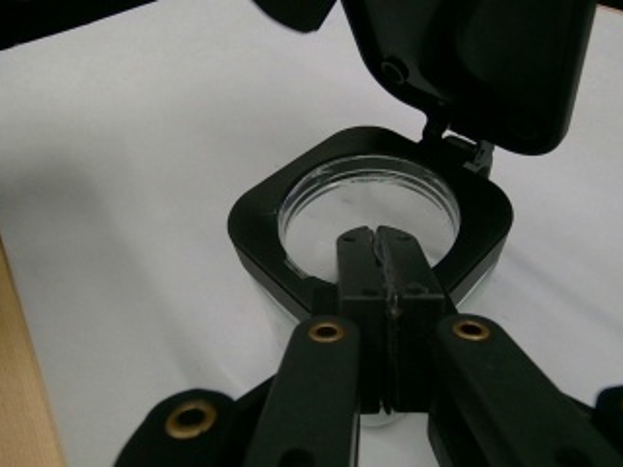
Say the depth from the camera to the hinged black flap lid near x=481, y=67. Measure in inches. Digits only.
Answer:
4.7
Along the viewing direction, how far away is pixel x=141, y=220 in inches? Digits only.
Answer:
10.2
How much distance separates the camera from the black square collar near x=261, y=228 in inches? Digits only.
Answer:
5.2
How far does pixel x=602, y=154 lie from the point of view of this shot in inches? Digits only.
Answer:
9.8
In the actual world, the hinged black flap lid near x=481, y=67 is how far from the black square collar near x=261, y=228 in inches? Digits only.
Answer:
3.2
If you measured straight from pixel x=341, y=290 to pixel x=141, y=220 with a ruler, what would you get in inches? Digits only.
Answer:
8.3
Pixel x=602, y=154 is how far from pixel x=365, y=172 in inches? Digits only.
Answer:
7.4
